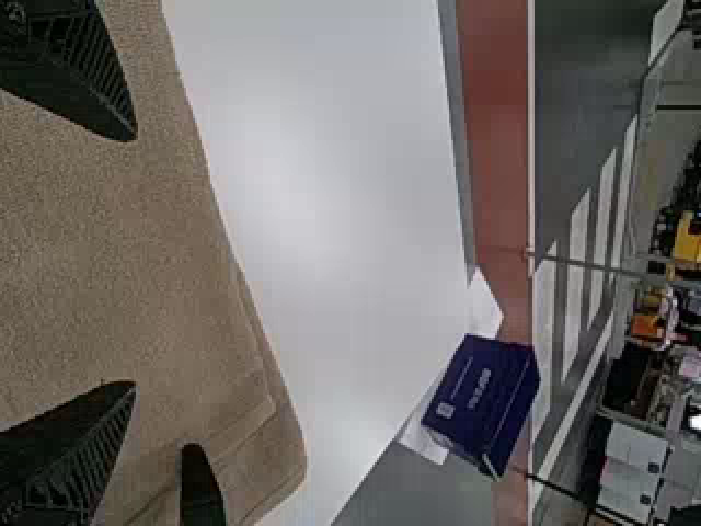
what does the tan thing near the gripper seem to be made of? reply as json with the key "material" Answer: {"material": "fabric"}
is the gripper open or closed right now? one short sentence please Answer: the gripper is open.
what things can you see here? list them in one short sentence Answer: i can see black ridged gripper fingers, a tan cloth, a white tabletop, a dark blue box, some white paper and cluttered shelves in the background.
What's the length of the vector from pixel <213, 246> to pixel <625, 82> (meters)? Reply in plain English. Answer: Roughly 5.91 m in a straight line.
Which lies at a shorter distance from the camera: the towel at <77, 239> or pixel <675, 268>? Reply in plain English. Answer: The closer one is the towel at <77, 239>.
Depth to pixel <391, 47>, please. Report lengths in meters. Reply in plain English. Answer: Pixel <391, 47> sits about 0.47 m away.
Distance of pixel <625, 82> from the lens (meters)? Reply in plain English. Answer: The camera is 5.08 m from pixel <625, 82>.
